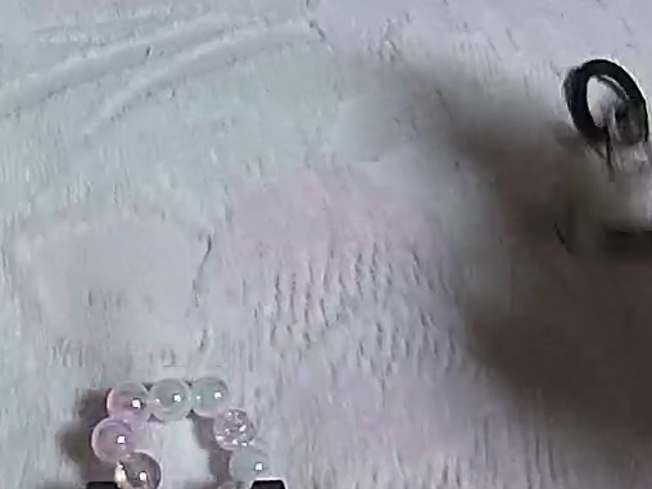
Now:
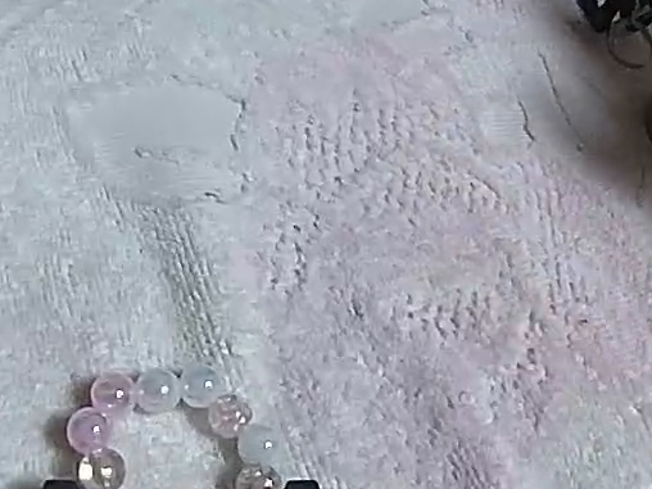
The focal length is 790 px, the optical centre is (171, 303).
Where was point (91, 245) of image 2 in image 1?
[33, 407]
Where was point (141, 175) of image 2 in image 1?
[92, 326]
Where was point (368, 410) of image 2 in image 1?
out of view
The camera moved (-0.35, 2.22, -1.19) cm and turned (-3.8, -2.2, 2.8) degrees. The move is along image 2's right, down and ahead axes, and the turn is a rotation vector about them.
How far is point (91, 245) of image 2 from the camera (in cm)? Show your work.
Match in image 1: (33, 407)
Lens distortion: small
With the camera's turn undone = (33, 407) rotated by (3.8, 2.2, -2.8) degrees = (69, 359)
Parallax in y = 359 - 245 = 114 px
Pixels from centre = 359 - 303 = 56 px
Depth = (focal length * move down - pixels from centre * move ahead) / parallax = (790 * 2.22 - 56 * (-1.19)) / 114 = (1753.8 - (-66.64)) / 114 = 1820.44 / 114 = 16.0 cm
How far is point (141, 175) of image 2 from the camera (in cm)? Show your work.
Match in image 1: (92, 326)
Lens distortion: small
With the camera's turn undone = (92, 326) rotated by (3.8, 2.2, -2.8) degrees = (122, 277)
Parallax in y = 277 - 175 = 102 px
Pixels from centre = 277 - 303 = -26 px
Depth = (focal length * move down - pixels from centre * move ahead) / parallax = (790 * 2.22 - (-26) * (-1.19)) / 102 = (1753.8 - 30.94) / 102 = 1722.86 / 102 = 16.9 cm
